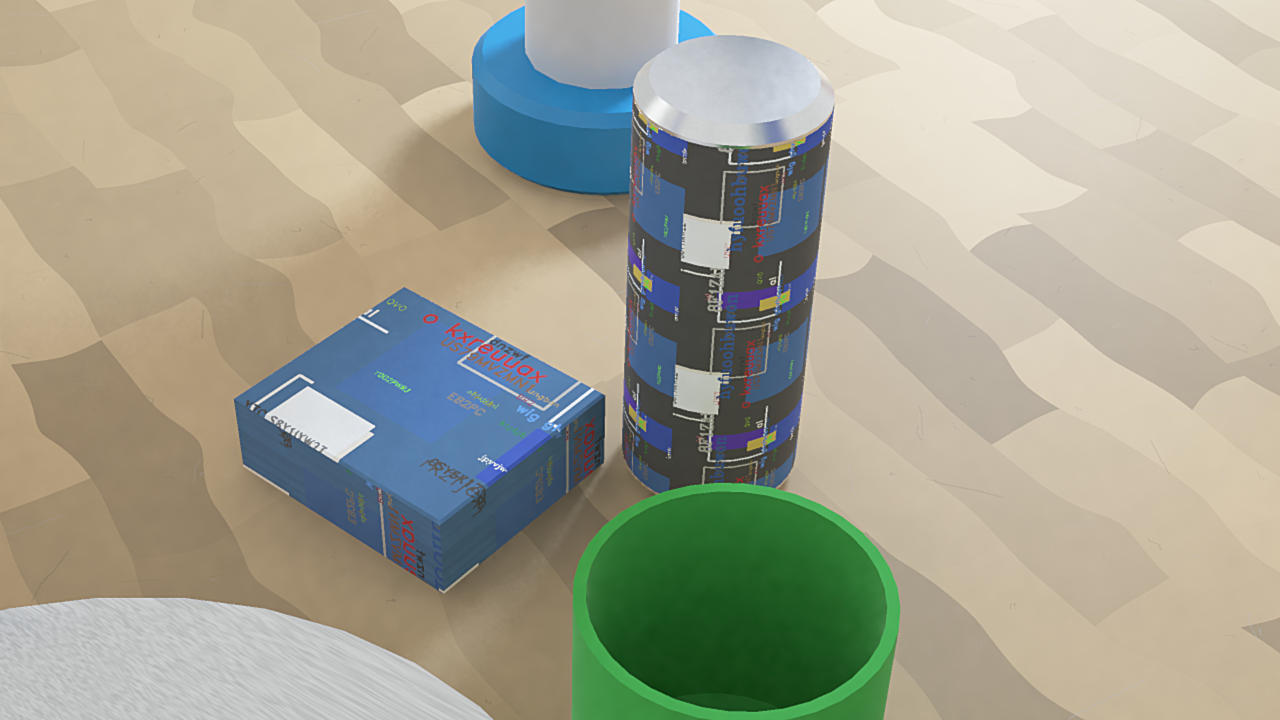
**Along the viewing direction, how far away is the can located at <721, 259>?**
The camera sees the can located at <721, 259> at a depth of 492 mm.

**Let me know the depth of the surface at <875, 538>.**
The surface at <875, 538> is at a depth of 547 mm.

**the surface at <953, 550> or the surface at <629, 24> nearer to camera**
In this photo, of the surface at <953, 550> and the surface at <629, 24>, the one closer to the camera is the surface at <953, 550>.

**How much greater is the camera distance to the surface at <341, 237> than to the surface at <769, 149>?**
The surface at <341, 237> sits deeper in the scene than the surface at <769, 149>, by 184 mm.

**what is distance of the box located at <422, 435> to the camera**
The estimated depth of the box located at <422, 435> from the camera is 533 mm.

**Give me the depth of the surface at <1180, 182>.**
Along the camera's viewing axis, the surface at <1180, 182> is 698 mm out.

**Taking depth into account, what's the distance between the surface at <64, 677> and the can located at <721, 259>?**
The surface at <64, 677> and the can located at <721, 259> are 201 mm apart.

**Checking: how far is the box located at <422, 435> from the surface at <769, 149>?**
The distance of the box located at <422, 435> from the surface at <769, 149> is about 136 mm.

